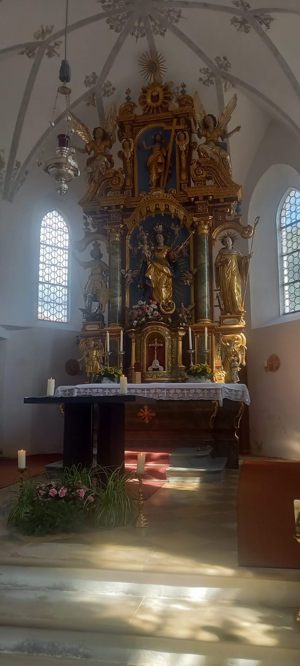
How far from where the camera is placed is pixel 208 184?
39.1 ft

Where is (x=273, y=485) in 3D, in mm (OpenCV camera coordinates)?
(1724, 2125, 6910)

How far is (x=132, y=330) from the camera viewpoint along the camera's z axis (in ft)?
34.6

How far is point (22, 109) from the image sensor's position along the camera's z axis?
39.9ft

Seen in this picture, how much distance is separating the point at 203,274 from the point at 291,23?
18.2 ft

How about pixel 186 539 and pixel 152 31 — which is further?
pixel 152 31

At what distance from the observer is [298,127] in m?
11.8

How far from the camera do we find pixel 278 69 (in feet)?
36.9

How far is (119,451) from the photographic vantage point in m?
5.62

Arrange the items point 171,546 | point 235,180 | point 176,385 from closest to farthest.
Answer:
point 171,546, point 176,385, point 235,180

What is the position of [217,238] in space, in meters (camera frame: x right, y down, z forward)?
(1.75, -2.45, 12.79)

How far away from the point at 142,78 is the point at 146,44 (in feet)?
3.35

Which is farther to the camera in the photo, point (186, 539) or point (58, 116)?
point (58, 116)

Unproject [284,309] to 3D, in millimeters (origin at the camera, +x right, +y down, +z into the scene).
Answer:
(3540, -620, 13047)

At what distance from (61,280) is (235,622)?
39.2 ft

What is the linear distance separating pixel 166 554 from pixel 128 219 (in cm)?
866

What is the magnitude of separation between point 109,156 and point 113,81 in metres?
2.99

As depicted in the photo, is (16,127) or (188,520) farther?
(16,127)

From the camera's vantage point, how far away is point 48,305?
13664 mm

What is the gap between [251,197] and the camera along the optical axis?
13.8m

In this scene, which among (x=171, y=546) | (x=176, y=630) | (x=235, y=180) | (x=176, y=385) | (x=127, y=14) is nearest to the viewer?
(x=176, y=630)

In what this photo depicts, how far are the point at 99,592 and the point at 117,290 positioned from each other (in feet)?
26.6

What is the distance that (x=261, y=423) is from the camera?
1273cm
